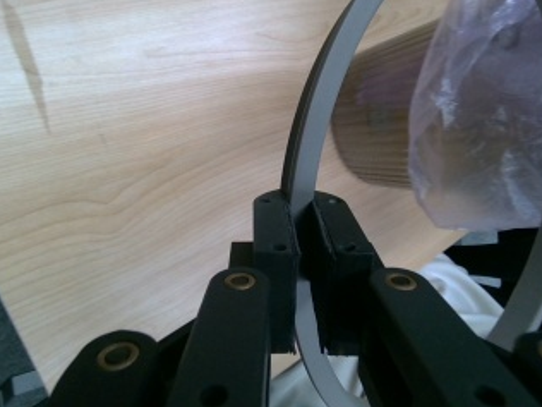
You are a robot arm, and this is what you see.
true distance the bag located at (493,126) to the spot at pixel (141,62): 0.271 m
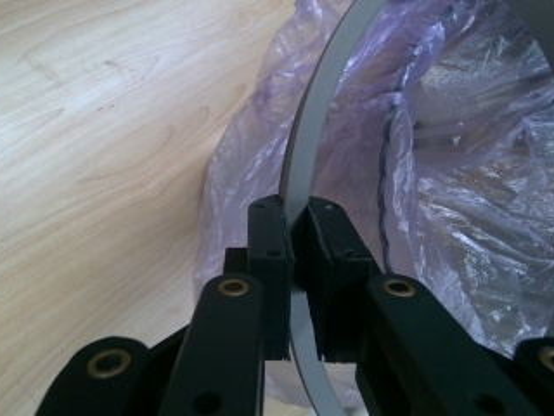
true distance the bag located at (464,189) to the spot at pixel (187,304): 0.262 m
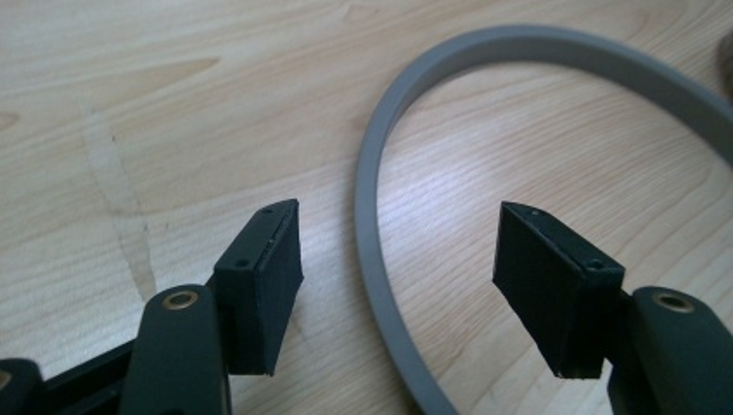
true distance the spot at pixel (355,369) to the spot at pixel (101,114): 0.127 m
